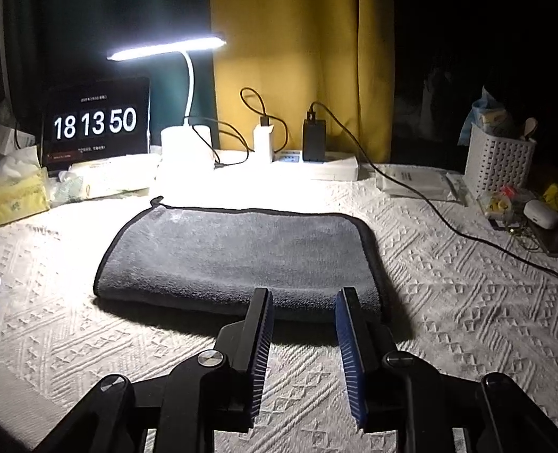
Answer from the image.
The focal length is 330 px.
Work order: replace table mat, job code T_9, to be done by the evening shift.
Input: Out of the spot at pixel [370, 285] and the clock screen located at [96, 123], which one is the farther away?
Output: The clock screen located at [96, 123]
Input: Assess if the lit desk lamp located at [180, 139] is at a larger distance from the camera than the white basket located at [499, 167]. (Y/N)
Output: Y
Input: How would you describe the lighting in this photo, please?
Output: Bright on the table, dark background.
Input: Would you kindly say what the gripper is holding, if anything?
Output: The gripper isn't holding anything; its jaws are open and empty.
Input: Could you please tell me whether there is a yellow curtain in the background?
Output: Yes, a yellow curtain hangs in the background.
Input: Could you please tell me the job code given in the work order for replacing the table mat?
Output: The job code is T_9.
